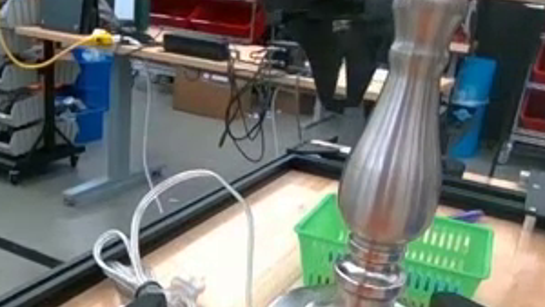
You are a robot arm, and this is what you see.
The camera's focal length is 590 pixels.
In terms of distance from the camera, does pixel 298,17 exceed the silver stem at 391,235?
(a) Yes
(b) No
a
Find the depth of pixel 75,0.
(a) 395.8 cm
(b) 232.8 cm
b
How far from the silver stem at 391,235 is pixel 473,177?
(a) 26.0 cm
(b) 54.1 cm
b
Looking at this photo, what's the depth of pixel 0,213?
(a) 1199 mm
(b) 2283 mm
b
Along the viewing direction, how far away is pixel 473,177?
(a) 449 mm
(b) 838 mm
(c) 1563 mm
b
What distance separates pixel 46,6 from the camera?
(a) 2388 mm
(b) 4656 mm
a
